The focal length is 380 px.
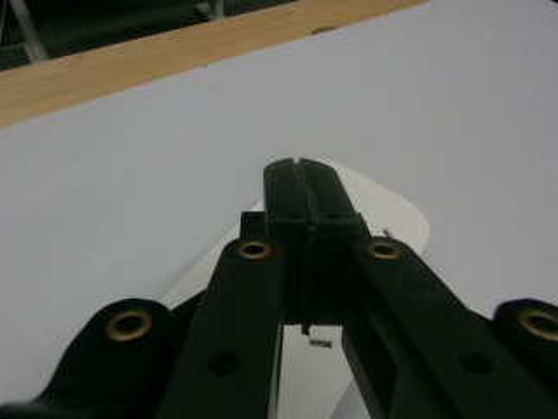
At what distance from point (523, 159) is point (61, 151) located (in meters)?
0.29

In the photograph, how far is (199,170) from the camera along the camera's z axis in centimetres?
21.7

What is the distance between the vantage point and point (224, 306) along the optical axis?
62mm

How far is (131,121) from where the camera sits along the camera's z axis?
0.24 metres

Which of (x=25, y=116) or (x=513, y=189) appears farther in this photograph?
(x=25, y=116)

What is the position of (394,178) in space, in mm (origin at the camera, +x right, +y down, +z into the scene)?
(69, -18, 228)

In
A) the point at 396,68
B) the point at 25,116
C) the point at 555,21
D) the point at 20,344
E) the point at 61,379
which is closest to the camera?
the point at 61,379

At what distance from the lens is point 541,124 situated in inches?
10.84

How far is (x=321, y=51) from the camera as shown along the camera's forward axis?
12.44 inches

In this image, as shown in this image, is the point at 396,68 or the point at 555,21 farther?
the point at 555,21

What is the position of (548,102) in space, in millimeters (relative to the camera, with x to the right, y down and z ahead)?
(208, -83, 295)

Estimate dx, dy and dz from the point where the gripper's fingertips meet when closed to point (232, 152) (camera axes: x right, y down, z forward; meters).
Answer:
(-0.030, -0.030, 0.121)

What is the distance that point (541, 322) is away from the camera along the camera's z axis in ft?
0.20

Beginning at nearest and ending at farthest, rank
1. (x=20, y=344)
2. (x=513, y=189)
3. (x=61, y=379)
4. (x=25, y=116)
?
(x=61, y=379) → (x=20, y=344) → (x=513, y=189) → (x=25, y=116)

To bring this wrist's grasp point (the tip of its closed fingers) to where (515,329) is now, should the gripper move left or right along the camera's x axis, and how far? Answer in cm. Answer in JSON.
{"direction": "right", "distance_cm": 3.5}

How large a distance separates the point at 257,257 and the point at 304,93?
0.728ft

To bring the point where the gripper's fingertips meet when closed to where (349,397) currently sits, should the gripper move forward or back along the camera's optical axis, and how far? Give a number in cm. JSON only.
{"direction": "forward", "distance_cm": 4.0}

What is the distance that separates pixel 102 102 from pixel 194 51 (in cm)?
11.7

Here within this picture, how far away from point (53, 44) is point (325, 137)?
1.73 meters

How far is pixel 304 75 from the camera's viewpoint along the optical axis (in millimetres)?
289

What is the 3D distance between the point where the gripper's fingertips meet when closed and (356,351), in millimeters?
47

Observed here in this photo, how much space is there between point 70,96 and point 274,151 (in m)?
0.17

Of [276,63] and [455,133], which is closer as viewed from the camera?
[455,133]

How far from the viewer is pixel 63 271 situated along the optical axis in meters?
0.17

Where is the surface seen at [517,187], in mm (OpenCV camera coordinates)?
(144, -13, 231)

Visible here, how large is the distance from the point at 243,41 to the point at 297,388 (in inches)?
12.54

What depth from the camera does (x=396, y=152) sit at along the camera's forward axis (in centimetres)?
24.3
